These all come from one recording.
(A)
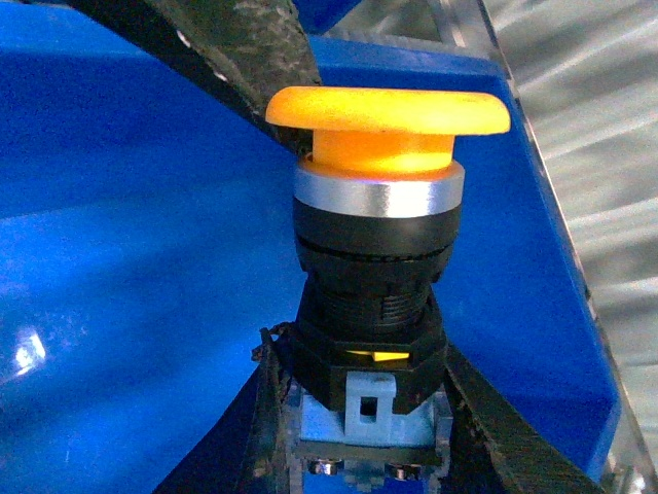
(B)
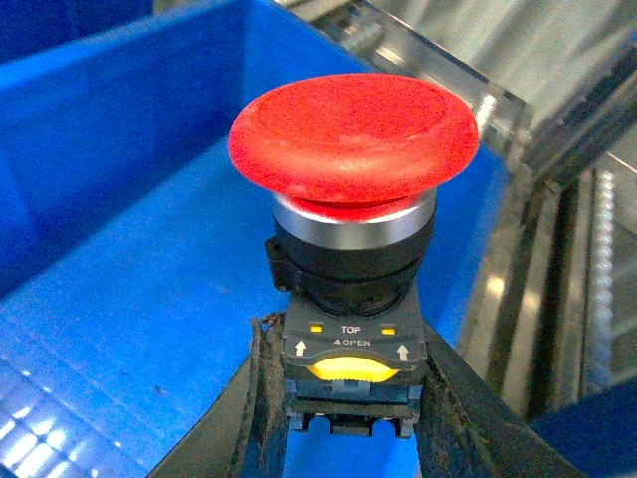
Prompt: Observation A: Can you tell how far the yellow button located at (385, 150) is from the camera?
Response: 63 millimetres

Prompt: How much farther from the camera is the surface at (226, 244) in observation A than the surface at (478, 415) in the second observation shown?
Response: 279 millimetres

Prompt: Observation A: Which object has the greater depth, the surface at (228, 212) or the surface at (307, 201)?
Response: The surface at (228, 212)

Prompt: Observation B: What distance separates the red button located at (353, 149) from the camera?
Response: 62 millimetres

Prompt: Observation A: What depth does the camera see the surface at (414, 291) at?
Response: 71 millimetres

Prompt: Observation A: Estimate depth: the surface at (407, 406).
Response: 73 millimetres

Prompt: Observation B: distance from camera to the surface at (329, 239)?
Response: 72 millimetres

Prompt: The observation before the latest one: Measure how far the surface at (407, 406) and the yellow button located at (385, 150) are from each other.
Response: 45 millimetres

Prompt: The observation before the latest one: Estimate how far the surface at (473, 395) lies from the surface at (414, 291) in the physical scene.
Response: 23 millimetres

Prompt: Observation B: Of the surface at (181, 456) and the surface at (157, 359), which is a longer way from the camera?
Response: The surface at (157, 359)

